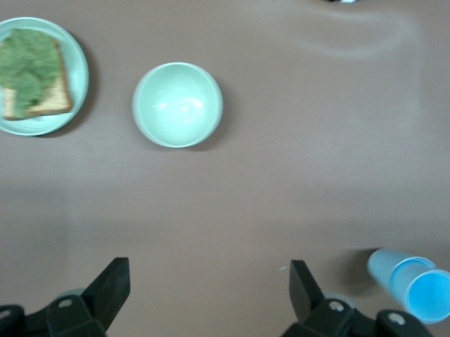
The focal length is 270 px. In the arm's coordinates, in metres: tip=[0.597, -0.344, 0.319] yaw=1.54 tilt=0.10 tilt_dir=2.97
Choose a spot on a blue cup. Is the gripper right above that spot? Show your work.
Blue cup: at (422, 301)
Spot straight below the gripper: (219, 209)
Offset right in the picture ≈ 0.299 m
Offset up in the picture ≈ -0.131 m
Picture right, in the arm's axes = (cos(yaw), sin(yaw)) = (cos(1.54), sin(1.54)) = (0.031, 1.000)
Picture up, in the arm's axes = (-sin(yaw), cos(yaw)) = (-1.000, 0.031)
Move = offset right × picture right + offset up × picture up = 0.299 × (0.031, 1.000) + (-0.131) × (-1.000, 0.031) = (0.140, 0.295) m
Target = tip + move = (0.597, -0.344) + (0.140, 0.295) = (0.737, -0.049) m
Distance to move = √(0.140² + 0.295²) = 0.327 m
Lined up (within 0.02 m)? 0.327 ≥ 0.02, so no
